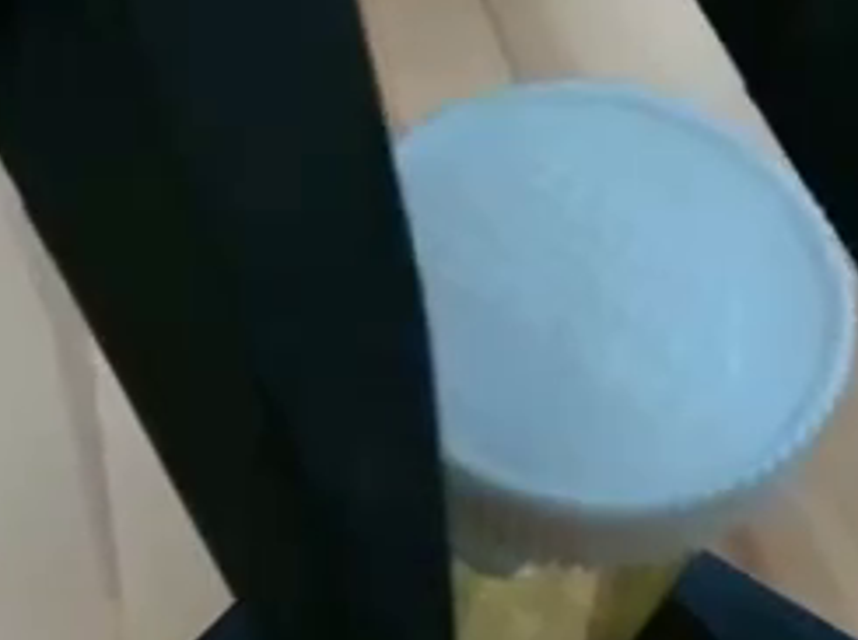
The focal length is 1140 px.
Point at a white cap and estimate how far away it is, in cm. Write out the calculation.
Location: (635, 267)
Edges: (604, 84), (674, 555)
Apparent size = √((674 − 604)² + (555 − 84)²) = 476 px
True size ≈ 2.6 cm
Distance from the camera = focal length × true size / apparent size = 1140 × 2.6 / 476 = 6.2 cm
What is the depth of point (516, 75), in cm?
47.9
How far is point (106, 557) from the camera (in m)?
0.34
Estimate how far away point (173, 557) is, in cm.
34.3
